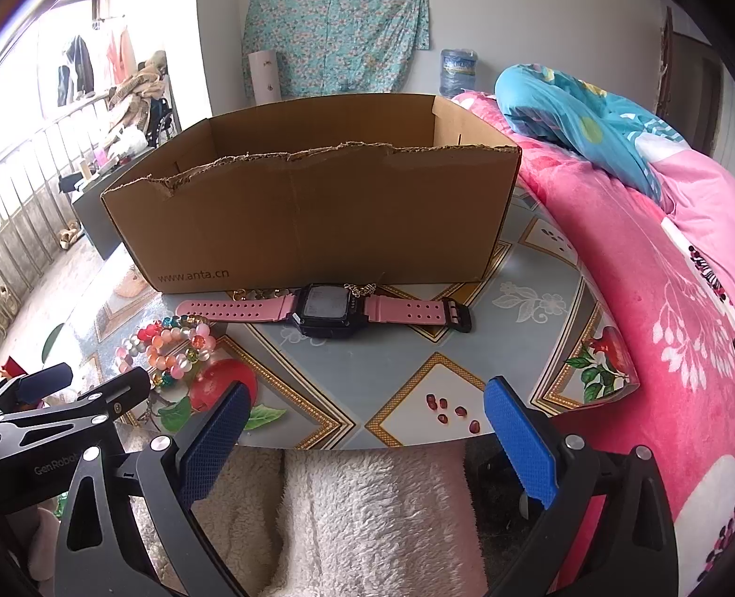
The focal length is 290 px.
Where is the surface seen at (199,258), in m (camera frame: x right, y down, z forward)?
(-0.129, -0.032, 0.194)

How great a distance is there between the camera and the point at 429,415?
6.05 inches

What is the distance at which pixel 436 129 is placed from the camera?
306mm

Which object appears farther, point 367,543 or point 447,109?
point 447,109

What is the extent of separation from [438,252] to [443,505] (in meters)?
0.169

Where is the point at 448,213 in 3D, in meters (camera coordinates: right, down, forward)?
(0.053, -0.055, 0.177)

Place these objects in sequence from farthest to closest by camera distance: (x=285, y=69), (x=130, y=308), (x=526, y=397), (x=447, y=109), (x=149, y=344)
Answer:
1. (x=285, y=69)
2. (x=447, y=109)
3. (x=130, y=308)
4. (x=149, y=344)
5. (x=526, y=397)

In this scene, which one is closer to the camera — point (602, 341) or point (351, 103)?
point (602, 341)

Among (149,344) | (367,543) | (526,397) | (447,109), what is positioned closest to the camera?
(367,543)

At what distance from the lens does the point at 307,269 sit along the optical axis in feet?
0.688

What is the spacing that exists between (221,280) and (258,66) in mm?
2068

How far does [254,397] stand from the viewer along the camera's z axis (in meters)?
0.163

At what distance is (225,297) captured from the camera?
0.221m

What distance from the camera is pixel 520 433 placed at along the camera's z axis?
7.3 cm

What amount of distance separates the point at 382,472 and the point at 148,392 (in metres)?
0.140

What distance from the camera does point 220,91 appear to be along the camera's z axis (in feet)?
4.449

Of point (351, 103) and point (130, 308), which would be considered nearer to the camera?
point (130, 308)

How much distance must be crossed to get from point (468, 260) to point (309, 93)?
2217 mm

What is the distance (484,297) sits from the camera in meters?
0.212

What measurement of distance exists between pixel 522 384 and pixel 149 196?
0.277 m

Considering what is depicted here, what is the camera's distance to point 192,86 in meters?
1.181

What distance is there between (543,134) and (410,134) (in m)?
0.341

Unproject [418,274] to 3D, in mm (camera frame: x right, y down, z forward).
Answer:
(39, -18, 218)
